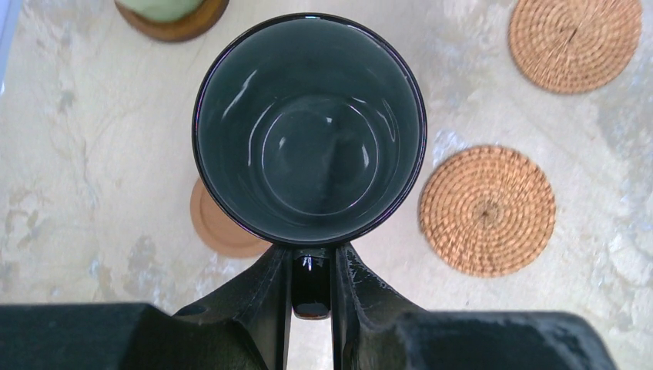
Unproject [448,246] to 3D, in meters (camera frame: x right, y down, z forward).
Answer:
(0.097, 0.048, 0.273)

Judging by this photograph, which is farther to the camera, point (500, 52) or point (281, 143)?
point (500, 52)

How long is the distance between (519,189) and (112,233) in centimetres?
36.3

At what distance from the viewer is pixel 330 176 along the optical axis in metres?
0.156

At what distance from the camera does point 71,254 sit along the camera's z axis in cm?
31.3

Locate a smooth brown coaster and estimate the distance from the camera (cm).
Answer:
(219, 231), 29.3 cm

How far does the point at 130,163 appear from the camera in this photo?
1.000ft

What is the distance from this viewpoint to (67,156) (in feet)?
1.021

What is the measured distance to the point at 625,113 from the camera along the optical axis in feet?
0.859

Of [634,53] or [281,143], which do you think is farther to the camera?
[634,53]

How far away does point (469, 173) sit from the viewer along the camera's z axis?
0.271m

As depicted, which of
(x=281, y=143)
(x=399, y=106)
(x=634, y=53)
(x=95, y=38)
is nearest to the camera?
(x=399, y=106)

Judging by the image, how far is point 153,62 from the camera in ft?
0.986

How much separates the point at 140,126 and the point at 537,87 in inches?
13.69

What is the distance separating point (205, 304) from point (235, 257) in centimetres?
23.3

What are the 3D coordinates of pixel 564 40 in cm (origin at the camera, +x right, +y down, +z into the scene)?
(18.6, -11.8, 26.1)

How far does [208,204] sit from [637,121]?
1.184ft

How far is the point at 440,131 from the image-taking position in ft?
0.908

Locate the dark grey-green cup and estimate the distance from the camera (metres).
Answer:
(307, 127), 0.156 metres
